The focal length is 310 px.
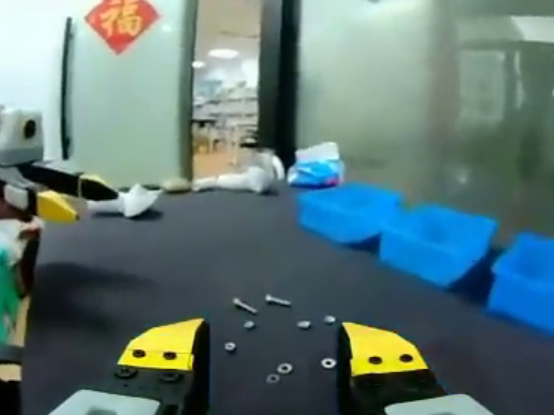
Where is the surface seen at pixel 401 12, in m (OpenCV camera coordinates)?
(0.288, -0.438, 0.578)

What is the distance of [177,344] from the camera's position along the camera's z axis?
87 millimetres

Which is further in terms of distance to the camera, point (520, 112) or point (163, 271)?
point (520, 112)

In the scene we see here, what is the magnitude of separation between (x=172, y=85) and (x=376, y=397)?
184.1 centimetres

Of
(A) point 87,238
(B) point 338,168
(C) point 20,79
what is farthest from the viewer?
(C) point 20,79

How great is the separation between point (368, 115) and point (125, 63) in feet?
4.625

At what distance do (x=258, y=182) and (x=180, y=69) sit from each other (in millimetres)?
1280

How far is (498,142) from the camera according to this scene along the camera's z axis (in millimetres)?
476

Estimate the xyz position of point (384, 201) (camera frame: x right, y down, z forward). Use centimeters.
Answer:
(19.3, -0.8, 54.2)

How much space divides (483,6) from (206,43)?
1498 millimetres

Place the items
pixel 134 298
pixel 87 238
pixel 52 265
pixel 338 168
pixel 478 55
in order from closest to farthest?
pixel 134 298 < pixel 52 265 < pixel 87 238 < pixel 478 55 < pixel 338 168

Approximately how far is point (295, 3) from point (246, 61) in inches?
22.48

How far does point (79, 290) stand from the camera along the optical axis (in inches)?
11.43

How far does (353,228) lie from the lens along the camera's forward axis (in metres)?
0.442

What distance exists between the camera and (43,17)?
1.134 metres

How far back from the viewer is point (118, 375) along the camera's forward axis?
6.7 centimetres

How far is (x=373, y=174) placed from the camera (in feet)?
2.480

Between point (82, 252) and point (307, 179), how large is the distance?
54.1 cm

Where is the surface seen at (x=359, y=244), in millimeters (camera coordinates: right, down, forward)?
(122, 57, 456)

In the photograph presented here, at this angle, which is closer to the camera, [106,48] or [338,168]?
[338,168]

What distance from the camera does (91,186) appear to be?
0.322 m

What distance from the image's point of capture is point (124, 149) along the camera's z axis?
1610 millimetres

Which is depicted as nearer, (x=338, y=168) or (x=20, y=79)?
(x=338, y=168)
